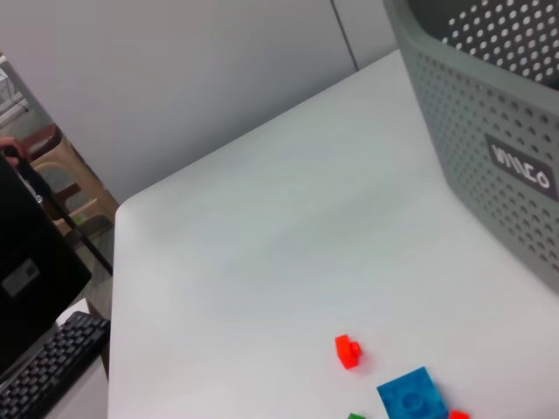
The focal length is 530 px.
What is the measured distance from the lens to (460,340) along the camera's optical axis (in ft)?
1.07

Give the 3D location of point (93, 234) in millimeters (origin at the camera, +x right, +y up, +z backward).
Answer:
(-886, -101, -2457)

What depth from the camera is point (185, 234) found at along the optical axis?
0.57 metres

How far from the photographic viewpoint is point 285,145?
63.2 cm

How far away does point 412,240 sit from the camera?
1.352 ft

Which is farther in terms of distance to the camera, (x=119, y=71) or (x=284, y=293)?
(x=119, y=71)

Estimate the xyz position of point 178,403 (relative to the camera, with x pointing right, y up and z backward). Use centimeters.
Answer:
(-7.8, -14.0, -39.0)

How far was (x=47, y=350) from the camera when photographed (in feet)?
2.75

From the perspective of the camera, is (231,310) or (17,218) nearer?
(231,310)

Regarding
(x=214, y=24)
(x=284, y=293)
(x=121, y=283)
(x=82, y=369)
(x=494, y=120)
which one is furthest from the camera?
(x=82, y=369)

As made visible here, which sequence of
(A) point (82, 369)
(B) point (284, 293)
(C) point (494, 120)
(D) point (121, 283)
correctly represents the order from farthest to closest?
(A) point (82, 369)
(D) point (121, 283)
(B) point (284, 293)
(C) point (494, 120)

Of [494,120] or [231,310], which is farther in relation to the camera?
[231,310]

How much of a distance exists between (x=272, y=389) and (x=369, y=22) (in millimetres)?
521

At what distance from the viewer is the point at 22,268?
728mm

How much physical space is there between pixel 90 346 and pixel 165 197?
0.29 meters

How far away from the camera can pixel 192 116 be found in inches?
28.69

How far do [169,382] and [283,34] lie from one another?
46.8cm

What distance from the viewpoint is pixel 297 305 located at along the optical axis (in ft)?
1.35

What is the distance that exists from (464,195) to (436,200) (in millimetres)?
42

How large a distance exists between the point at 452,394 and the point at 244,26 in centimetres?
52.8

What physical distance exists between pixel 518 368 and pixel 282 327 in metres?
0.17

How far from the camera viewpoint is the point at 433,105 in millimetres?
354

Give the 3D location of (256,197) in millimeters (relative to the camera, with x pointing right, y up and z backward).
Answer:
(-31, 16, -568)
